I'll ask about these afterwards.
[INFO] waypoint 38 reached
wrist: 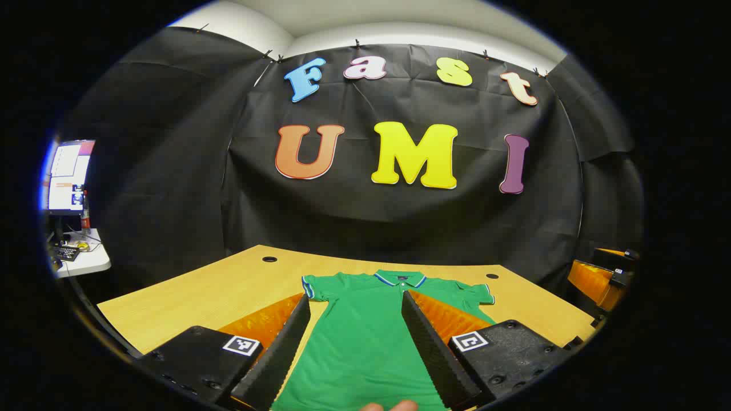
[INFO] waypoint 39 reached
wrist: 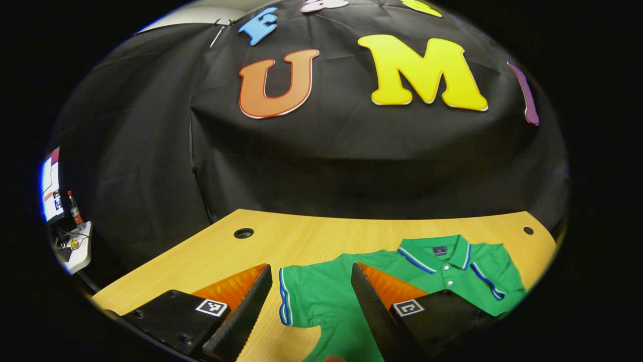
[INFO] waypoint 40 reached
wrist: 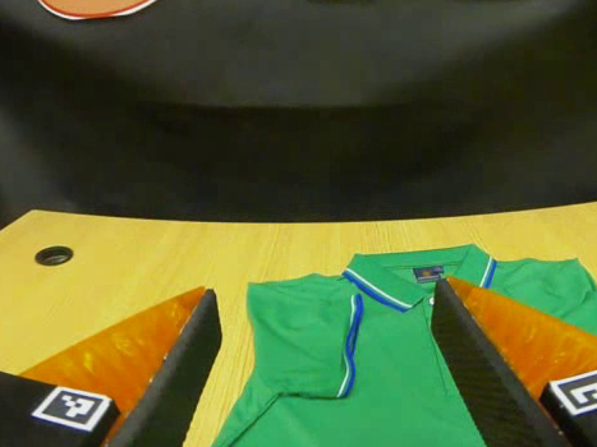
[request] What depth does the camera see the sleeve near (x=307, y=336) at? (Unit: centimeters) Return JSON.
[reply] {"answer_cm": 37.5}
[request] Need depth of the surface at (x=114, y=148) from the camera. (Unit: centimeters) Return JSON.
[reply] {"answer_cm": 57.3}
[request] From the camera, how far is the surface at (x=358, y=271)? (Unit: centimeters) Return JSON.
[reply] {"answer_cm": 46.8}
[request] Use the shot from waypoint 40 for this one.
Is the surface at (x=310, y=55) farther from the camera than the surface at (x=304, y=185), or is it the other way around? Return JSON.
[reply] {"answer": "surface at (x=304, y=185)"}
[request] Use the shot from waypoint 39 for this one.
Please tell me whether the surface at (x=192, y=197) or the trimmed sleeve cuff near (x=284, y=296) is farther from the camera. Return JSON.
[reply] {"answer": "surface at (x=192, y=197)"}
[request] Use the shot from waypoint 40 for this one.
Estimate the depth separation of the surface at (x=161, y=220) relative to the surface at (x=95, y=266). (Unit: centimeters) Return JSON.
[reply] {"answer_cm": 12.9}
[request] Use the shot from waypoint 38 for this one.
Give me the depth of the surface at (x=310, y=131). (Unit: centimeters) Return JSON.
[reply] {"answer_cm": 76.7}
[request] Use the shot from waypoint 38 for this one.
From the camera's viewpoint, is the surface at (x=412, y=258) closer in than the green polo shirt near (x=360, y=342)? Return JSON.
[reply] {"answer": false}
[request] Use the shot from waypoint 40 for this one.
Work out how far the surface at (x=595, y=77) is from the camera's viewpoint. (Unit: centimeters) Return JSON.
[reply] {"answer_cm": 45.7}
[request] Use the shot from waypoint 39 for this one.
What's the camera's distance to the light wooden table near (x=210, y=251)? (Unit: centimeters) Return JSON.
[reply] {"answer_cm": 29.6}
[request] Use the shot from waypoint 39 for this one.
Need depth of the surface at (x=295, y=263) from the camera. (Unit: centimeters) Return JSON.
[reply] {"answer_cm": 28.0}
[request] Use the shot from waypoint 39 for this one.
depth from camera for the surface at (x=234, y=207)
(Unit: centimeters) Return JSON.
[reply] {"answer_cm": 61.5}
